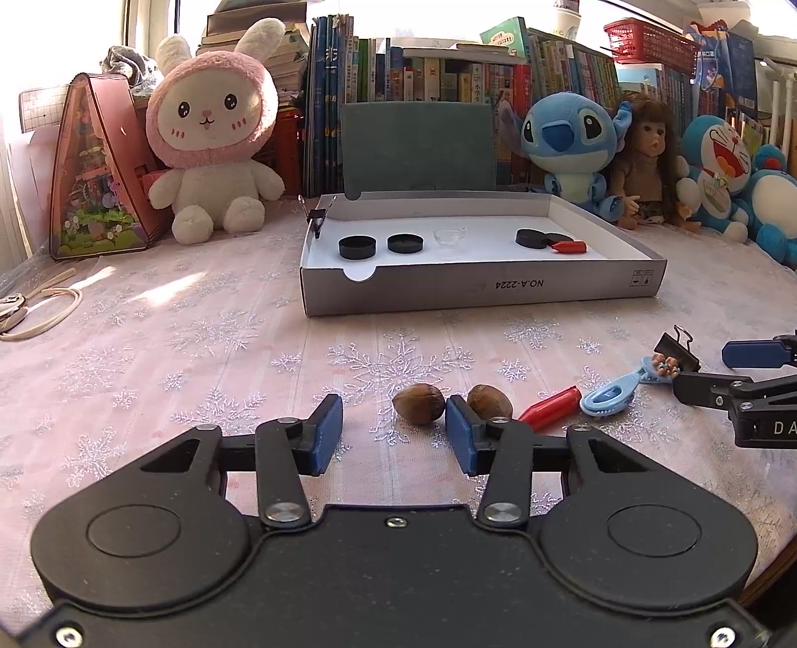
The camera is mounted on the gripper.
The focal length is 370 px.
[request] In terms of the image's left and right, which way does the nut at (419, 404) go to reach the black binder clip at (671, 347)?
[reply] Right
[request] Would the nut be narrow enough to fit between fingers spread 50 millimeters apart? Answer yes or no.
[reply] Yes
